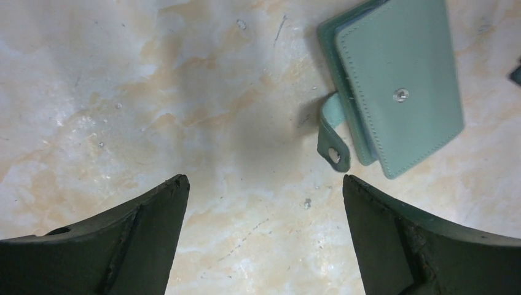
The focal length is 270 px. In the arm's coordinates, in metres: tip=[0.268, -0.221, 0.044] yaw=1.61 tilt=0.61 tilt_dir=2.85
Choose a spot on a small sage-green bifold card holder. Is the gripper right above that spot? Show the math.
Small sage-green bifold card holder: pixel (386, 43)
Going straight down, the gripper lands at: (255, 164)
Offset right in the image ≈ 0.069 m
Offset up in the image ≈ 0.074 m
Image right, in the arm's axes = (cos(yaw), sin(yaw)) = (cos(1.61), sin(1.61)) = (-0.039, 0.999)
Image up, in the arm's axes = (-sin(yaw), cos(yaw)) = (-0.999, -0.039)
Move = offset right * image right + offset up * image up = 0.069 * (-0.039, 0.999) + 0.074 * (-0.999, -0.039) = (-0.077, 0.066) m
Target = tip + move = (0.268, -0.221) + (-0.077, 0.066) = (0.191, -0.155) m
Distance to move = sqrt((-0.077)^2 + 0.066^2) = 0.101 m
Lined up (within 0.02 m)? 0.101 >= 0.02, so no
